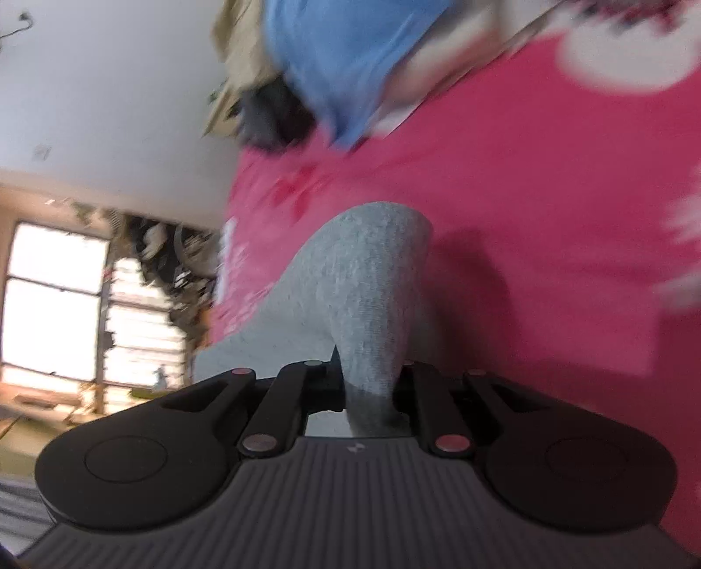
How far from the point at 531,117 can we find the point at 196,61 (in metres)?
1.508

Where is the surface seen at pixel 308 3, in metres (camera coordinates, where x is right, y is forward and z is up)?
(-0.043, 0.213, 0.253)

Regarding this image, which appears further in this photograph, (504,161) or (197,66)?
(197,66)

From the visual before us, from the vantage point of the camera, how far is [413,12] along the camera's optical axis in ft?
0.582

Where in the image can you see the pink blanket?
(547, 197)

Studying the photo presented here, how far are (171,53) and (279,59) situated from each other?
1269mm

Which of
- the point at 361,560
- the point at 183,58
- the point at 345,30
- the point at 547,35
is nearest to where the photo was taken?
the point at 361,560

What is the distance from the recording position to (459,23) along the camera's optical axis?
0.563 feet

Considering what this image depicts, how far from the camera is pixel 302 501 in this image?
42 mm

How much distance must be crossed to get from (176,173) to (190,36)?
69.9 centimetres

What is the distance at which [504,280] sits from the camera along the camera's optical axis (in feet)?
0.569

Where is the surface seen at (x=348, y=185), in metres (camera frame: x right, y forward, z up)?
(-0.008, 0.329, 0.101)

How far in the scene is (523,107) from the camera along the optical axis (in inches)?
6.77

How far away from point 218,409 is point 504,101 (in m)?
0.237

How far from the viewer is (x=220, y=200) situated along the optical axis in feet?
5.151

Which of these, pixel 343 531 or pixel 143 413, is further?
pixel 143 413

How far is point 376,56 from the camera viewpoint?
8.30 inches

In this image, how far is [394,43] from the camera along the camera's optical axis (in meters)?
0.199
